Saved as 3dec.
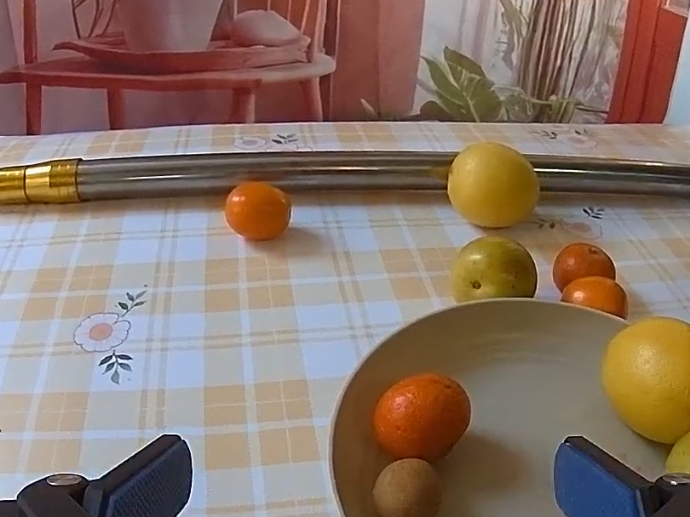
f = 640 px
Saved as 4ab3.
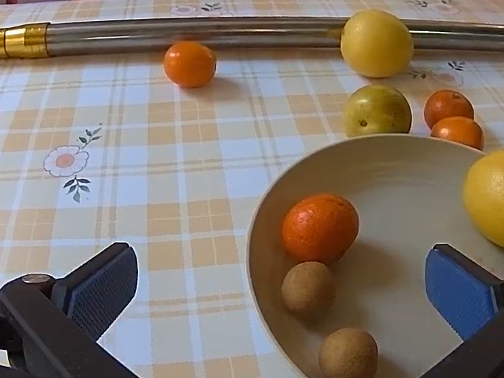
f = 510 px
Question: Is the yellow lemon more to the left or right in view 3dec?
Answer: Right

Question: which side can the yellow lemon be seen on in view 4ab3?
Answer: Right

